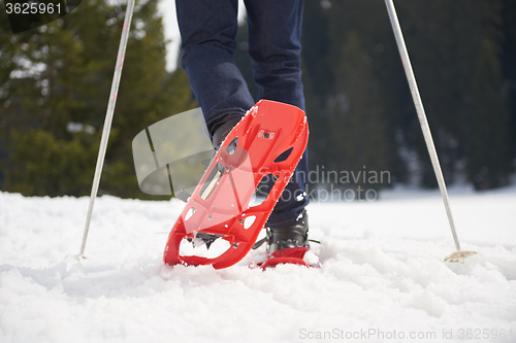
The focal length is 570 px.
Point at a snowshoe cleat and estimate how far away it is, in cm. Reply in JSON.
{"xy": [239, 182], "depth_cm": 146.9}
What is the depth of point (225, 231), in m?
1.524
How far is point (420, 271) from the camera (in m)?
1.545
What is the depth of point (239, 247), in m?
1.545
